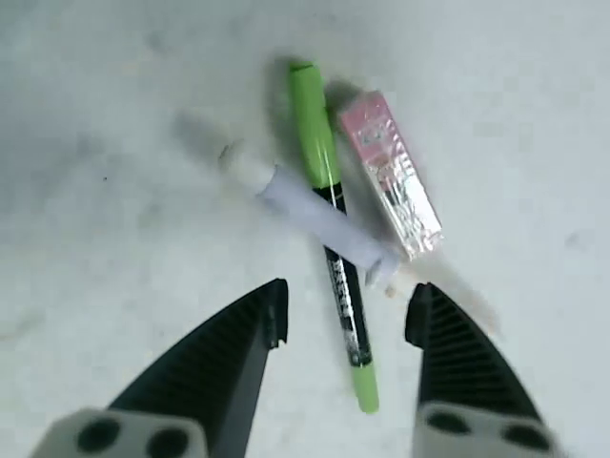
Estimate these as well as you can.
From this photo, how wide is the pink packet in inches?
Answer:
0.7in
Work out how far the pink packet is from the camera's viewpoint. (in inches)
Answer:
5.9in
What distance is the green pen from the camera at in inches?
Answer:
5.7in
From end to end, how long is the pink packet in inches?
Answer:
2.5in
